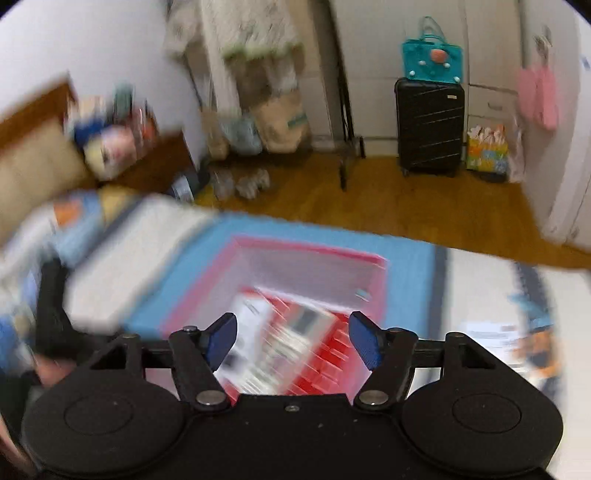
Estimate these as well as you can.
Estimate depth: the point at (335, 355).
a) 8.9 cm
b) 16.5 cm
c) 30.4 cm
c) 30.4 cm
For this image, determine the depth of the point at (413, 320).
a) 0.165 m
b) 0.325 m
b) 0.325 m
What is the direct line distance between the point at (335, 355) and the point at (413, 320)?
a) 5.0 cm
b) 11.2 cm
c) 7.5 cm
b) 11.2 cm
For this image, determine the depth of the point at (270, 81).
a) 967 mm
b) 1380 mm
b) 1380 mm
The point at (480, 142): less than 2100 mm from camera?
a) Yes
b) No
a) Yes
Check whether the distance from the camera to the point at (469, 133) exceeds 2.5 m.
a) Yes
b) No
b) No
